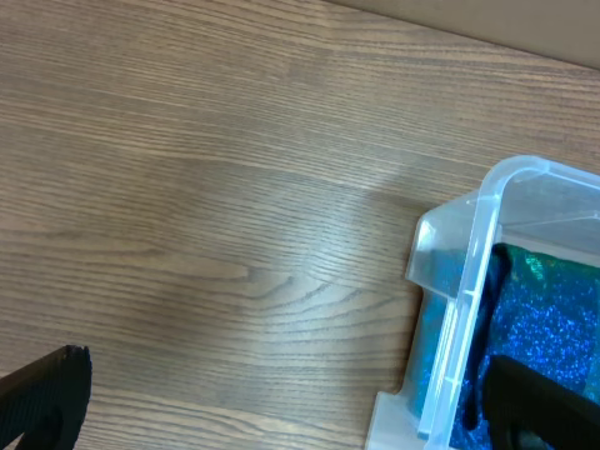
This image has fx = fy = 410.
Q1. Give me the direct distance from the spot at pixel column 384, row 359 to the spot at pixel column 280, row 270. Report lengths in cm. Answer in a sentence.
A1. The Euclidean distance from the spot at pixel column 384, row 359 to the spot at pixel column 280, row 270 measures 12.3 cm.

Q2. Measure the straight-line distance from the spot at pixel column 434, row 126 to the spot at pixel column 288, row 165. Report lengths in cm. Answer in a sentence.
A2. The segment joining the spot at pixel column 434, row 126 and the spot at pixel column 288, row 165 has a length of 14.4 cm.

Q3. Estimate how far from the lens the spot at pixel column 280, row 270 is. Report lengths in cm. Answer in a sentence.
A3. The spot at pixel column 280, row 270 is at a depth of 36.0 cm.

